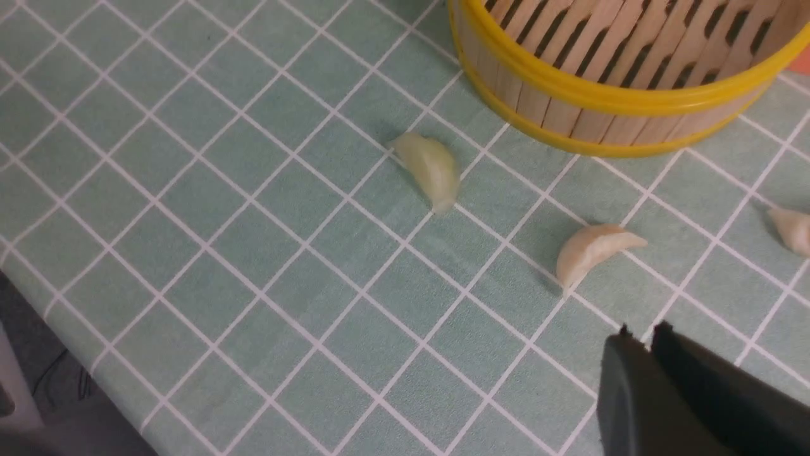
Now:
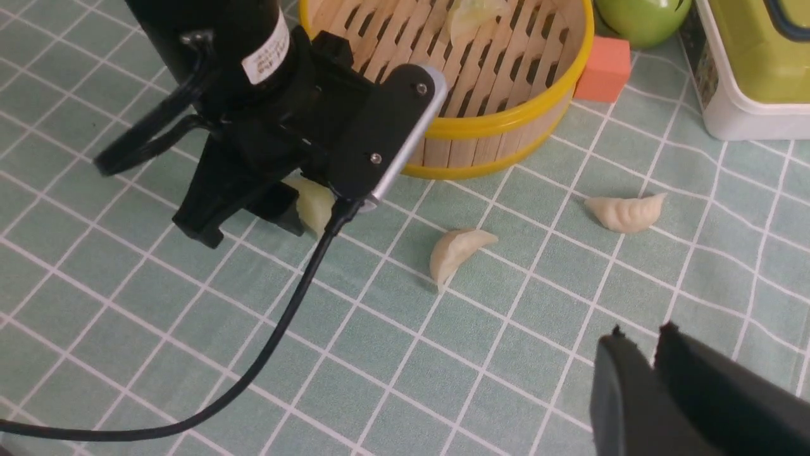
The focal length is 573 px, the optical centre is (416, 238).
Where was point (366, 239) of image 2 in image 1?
[487, 218]
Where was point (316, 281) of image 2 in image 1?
[424, 259]
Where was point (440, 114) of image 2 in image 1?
[604, 74]
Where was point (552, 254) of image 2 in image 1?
[712, 272]
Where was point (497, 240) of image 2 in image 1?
[646, 244]
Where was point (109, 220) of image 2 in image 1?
[215, 152]
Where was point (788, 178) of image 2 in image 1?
out of view
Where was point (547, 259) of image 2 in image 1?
[703, 276]
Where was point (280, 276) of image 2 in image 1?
[385, 246]
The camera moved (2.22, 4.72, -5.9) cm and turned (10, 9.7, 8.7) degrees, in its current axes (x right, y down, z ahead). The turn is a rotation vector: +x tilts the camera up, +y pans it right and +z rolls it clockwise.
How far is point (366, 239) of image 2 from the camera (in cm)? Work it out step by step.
Match in image 1: (487, 218)
Lens distortion: small
Without the rotation = (487, 218) rotated by (-10, -9.7, -8.7) degrees = (394, 315)
Disparity in y = 315 − 239 = 76 px
Pixels from centre = 315 − 238 = 77 px
Depth = (focal length × move down − pixels from centre × move ahead) ÷ disparity = (573 × 4.72 − 77 × (-5.9)) ÷ 76 = (2704.56 − (-454.3)) ÷ 76 = 3158.86 ÷ 76 = 41.6 cm
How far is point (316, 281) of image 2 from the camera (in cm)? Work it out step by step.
Match in image 1: (424, 259)
Lens distortion: small
Without the rotation = (424, 259) rotated by (-10, -9.7, -8.7) degrees = (337, 368)
Disparity in y = 368 − 281 = 87 px
Pixels from centre = 368 − 238 = 130 px
Depth = (focal length × move down − pixels from centre × move ahead) ÷ disparity = (573 × 4.72 − 130 × (-5.9)) ÷ 87 = (2704.56 − (-767)) ÷ 87 = 3471.56 ÷ 87 = 39.9 cm
